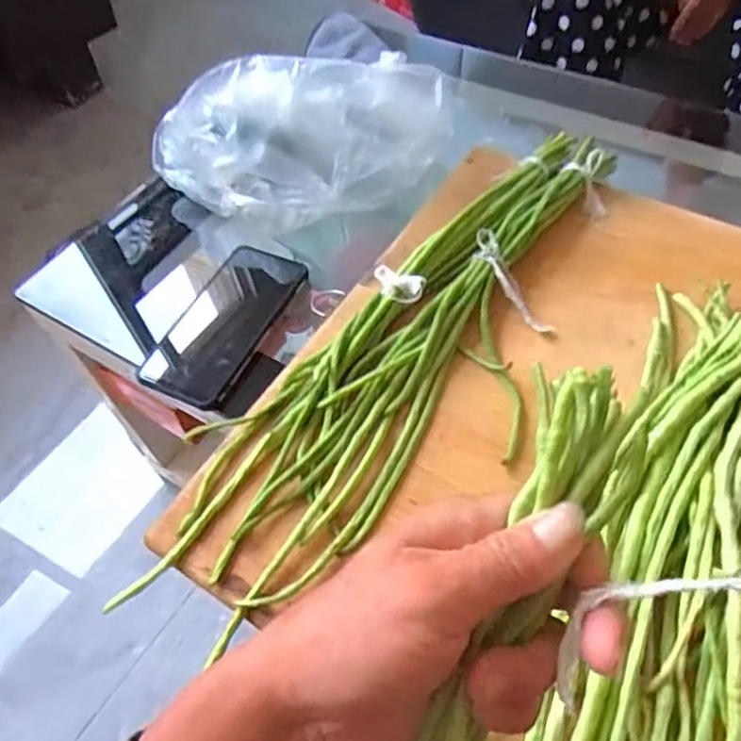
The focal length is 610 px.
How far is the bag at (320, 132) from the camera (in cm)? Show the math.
Edges: (152, 138), (448, 141)
True size ≈ 28.7 cm
Apparent size = √((448 - 152)² + (141 - 138)²) = 296 px
Distance from the camera = focal length · true size / apparent size = 610 · 28.7 / 296 = 59.1 cm
